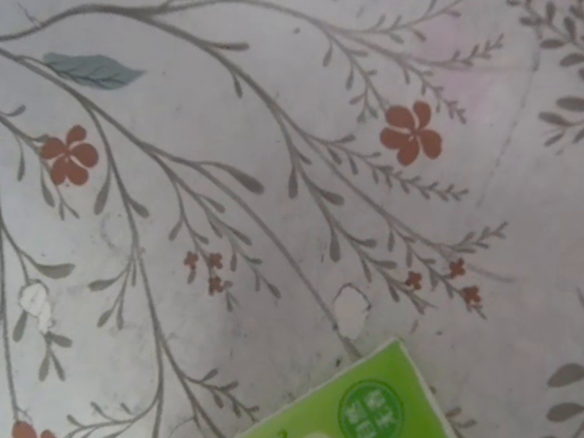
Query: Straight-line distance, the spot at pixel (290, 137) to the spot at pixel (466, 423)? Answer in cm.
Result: 7.7 centimeters.
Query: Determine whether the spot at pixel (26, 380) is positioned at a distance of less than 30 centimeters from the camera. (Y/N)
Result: Y.
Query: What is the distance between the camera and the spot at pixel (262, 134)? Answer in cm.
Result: 14.1 centimeters.
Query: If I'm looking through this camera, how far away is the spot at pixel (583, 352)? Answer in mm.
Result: 116 millimeters.
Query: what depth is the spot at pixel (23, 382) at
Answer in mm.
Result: 148 millimeters.
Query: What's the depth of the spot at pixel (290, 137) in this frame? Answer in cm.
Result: 13.9 centimeters.
